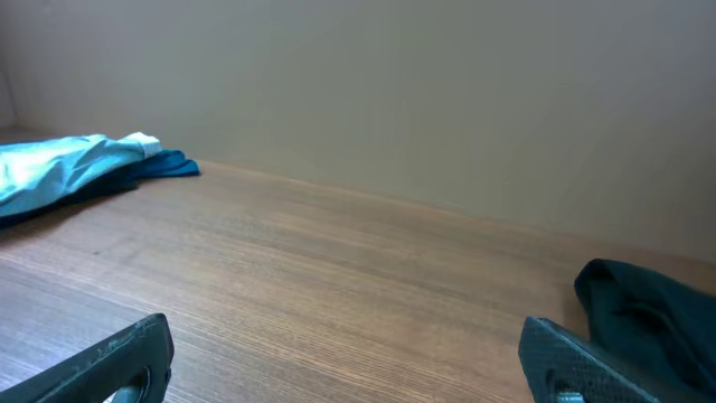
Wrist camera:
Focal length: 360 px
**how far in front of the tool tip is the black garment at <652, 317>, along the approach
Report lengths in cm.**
about 17.6 centimeters

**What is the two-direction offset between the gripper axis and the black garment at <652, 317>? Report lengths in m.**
right by 0.262 meters, down by 0.155 meters

